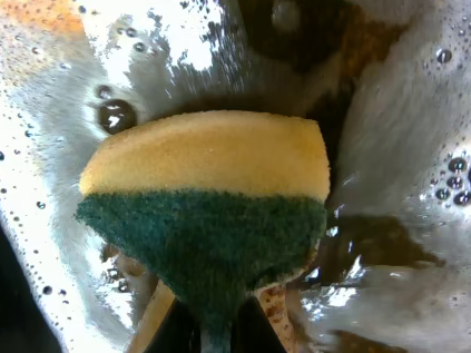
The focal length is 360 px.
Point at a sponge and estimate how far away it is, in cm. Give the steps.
Pixel: (203, 185)
Opposite edges: (156, 121), (284, 278)
Apparent span = sqrt((284 - 156)^2 + (278 - 121)^2) = 203 px
True span ≈ 4.2 cm
Depth = focal length * true span / apparent span = 360 * 4.2 / 203 = 7.4 cm
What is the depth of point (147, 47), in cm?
8.7
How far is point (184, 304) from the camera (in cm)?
7.5
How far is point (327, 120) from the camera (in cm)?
8.9
